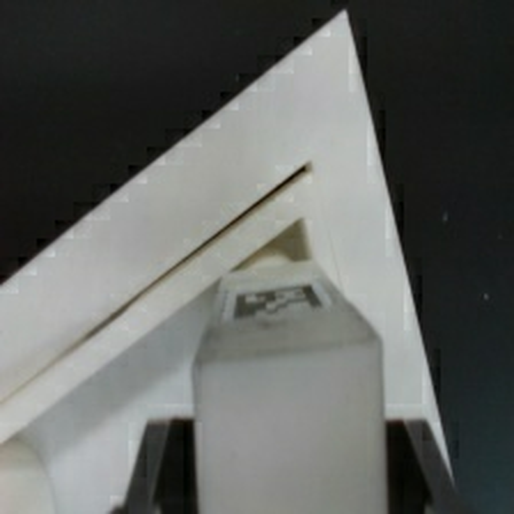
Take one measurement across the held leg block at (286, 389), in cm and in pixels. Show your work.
True size ≈ 3.1 cm
Edges: (193, 392), (381, 386)
Size in the image = √((381 - 193)² + (392 - 386)²) = 188 px
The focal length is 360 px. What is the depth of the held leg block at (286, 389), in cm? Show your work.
Distance = focal length · true size / size in the image = 360 · 3.1 / 188 = 5.9 cm
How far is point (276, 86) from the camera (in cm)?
11.9
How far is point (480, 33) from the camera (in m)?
0.143
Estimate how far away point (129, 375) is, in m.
0.149
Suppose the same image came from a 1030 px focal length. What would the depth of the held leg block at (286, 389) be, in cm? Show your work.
Distance = focal length · true size / size in the image = 1030 · 3.1 / 188 = 17.0 cm
